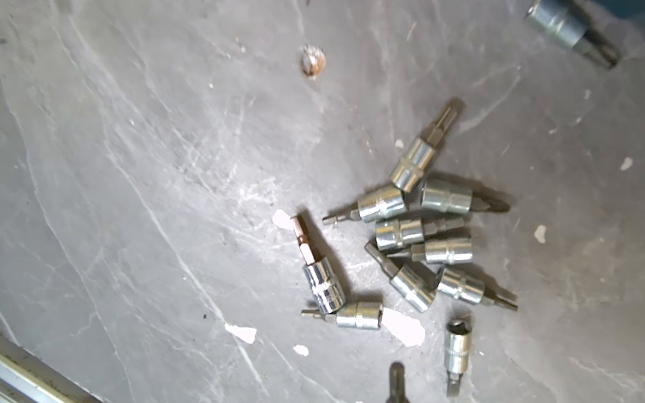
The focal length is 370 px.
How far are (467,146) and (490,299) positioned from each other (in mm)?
57

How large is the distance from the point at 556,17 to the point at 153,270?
0.19 metres

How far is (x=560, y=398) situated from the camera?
146 millimetres

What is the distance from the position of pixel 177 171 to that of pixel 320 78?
7.0 centimetres

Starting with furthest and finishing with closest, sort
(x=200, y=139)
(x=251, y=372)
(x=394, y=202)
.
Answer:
(x=251, y=372), (x=200, y=139), (x=394, y=202)

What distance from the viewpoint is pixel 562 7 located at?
115mm

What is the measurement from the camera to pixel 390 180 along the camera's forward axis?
138 mm

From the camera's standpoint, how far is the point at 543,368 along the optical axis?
145 mm

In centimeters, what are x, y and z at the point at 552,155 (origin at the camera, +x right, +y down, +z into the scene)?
(8.6, -1.6, 12.7)

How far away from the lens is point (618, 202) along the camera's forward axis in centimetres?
12.4

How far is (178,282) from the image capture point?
17.9cm

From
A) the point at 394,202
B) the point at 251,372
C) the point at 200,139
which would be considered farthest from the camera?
the point at 251,372

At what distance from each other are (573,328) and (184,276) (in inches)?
6.67

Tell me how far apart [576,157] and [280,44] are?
11.7cm

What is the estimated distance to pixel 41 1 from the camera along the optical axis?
16.5 centimetres

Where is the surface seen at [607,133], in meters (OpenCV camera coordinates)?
(0.104, -0.023, 0.120)

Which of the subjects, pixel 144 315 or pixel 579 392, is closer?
pixel 579 392

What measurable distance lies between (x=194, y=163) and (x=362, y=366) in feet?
0.36

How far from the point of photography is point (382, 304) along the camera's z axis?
0.16 m

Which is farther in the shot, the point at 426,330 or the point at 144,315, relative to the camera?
the point at 144,315

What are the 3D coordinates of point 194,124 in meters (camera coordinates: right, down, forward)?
(-0.049, -0.028, 0.160)

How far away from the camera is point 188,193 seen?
168 mm

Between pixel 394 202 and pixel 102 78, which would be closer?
pixel 394 202
